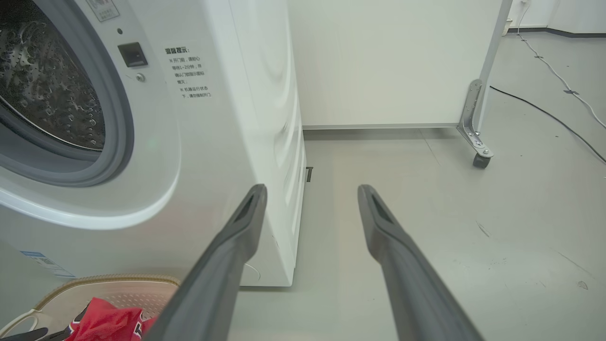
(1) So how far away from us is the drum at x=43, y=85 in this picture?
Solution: roughly 30.0 cm
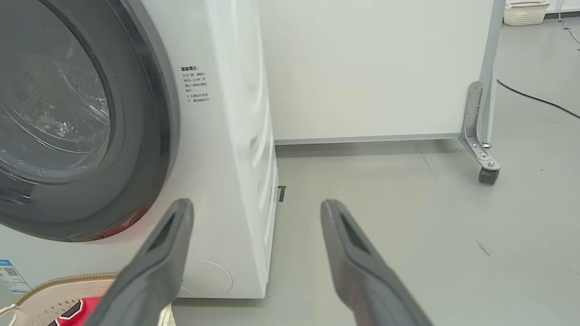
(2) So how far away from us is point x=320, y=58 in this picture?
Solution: roughly 93.9 cm
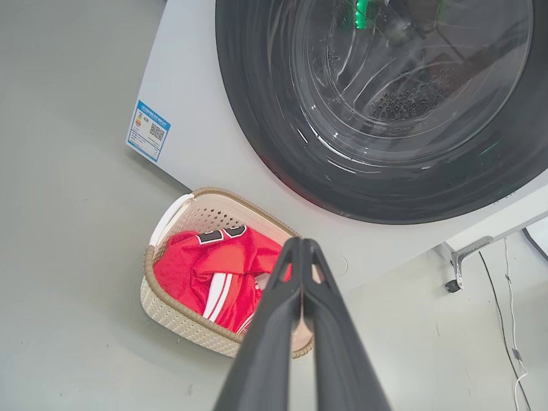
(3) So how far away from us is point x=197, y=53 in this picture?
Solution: roughly 42.9 cm
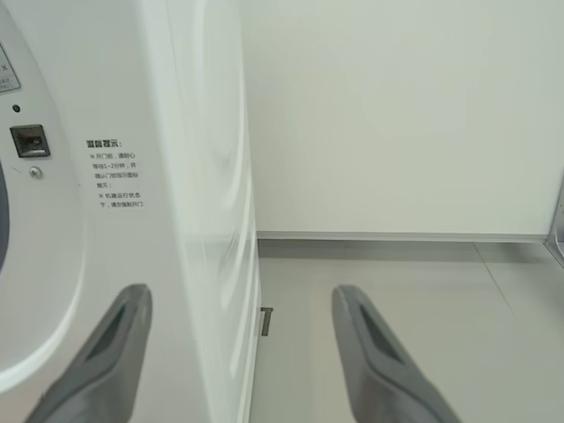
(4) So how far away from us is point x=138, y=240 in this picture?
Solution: roughly 29.4 cm
